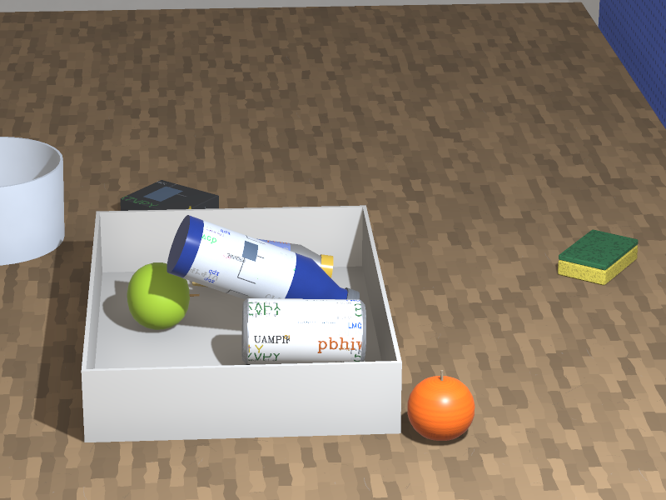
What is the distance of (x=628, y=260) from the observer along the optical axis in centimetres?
235.6

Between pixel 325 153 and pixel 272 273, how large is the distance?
60.9 centimetres

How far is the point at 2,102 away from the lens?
2.875 meters

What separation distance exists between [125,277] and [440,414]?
0.516m

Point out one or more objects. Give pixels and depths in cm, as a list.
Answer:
- bottle [247, 265]: 209.9 cm
- sponge [598, 257]: 232.2 cm

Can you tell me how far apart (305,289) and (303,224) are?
220 mm

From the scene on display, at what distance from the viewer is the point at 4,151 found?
2.473 meters

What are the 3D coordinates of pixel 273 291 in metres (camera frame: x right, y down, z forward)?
(-0.060, 0.042, 2.111)

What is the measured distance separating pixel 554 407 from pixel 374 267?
267mm

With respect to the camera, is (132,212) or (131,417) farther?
(132,212)

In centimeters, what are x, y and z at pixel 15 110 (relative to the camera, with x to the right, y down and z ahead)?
(-43.4, -19.1, 284.6)

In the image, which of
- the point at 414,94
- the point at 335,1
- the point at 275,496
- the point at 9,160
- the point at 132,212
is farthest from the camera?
the point at 335,1

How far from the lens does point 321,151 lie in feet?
8.870

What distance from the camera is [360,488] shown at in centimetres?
189.0

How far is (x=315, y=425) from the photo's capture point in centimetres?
197.8

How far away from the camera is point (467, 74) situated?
3.000 meters

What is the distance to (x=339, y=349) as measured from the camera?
6.783 feet

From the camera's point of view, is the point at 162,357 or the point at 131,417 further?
the point at 162,357
